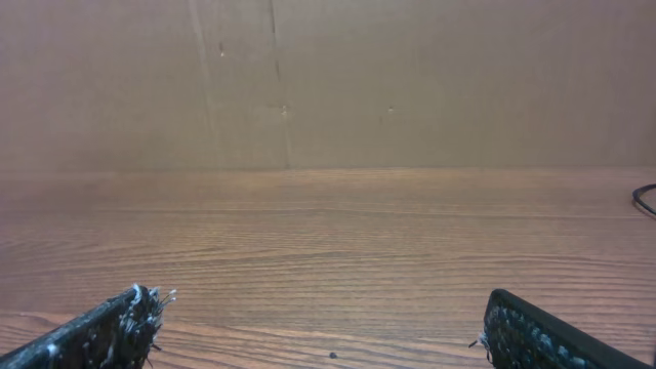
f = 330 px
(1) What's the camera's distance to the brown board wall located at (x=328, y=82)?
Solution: 58.1 cm
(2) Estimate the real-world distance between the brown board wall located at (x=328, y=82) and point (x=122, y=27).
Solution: 38.0 cm
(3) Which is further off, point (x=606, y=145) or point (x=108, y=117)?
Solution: point (x=108, y=117)
